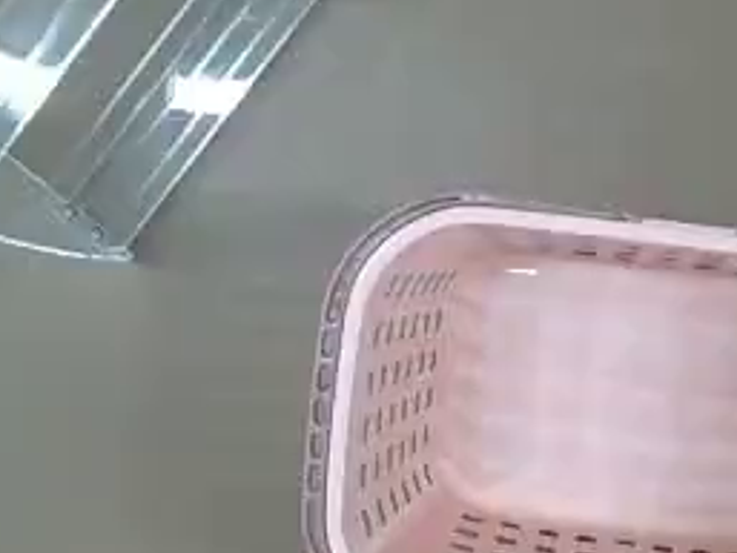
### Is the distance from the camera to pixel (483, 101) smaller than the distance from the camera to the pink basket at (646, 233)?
no

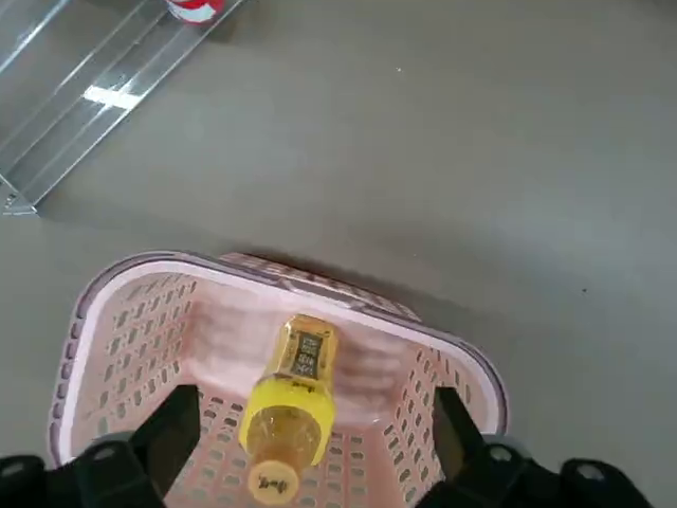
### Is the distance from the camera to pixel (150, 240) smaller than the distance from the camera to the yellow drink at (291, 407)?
no

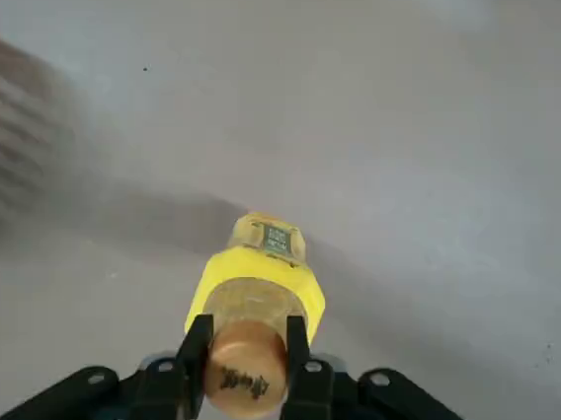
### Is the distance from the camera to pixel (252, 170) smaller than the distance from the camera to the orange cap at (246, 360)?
no

